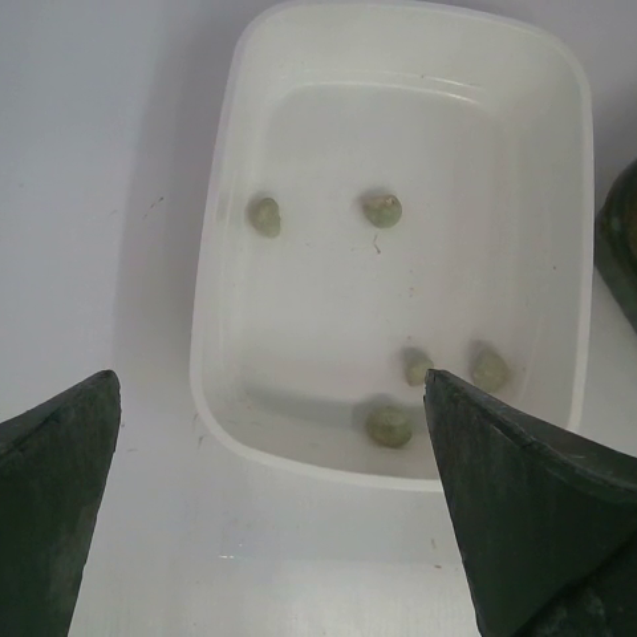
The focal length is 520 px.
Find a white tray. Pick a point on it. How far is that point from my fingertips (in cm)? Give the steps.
Where the fingertips would meet: at (270, 384), depth ≈ 14.9 cm
White tray: at (450, 109), depth ≈ 46.5 cm
Ahead = object depth − fingertip depth = 46.5 − 14.9 = 31.6 cm
Right of the fingertips ≈ 15.8 cm
Down from the fingertips ≈ -20.9 cm
Distance = √(ahead² + right² + down²) = √(31.6² + 15.8² + (-20.9)²) = 41.0 cm
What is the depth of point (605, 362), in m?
0.438
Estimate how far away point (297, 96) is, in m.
0.466
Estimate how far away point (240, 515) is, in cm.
41.8
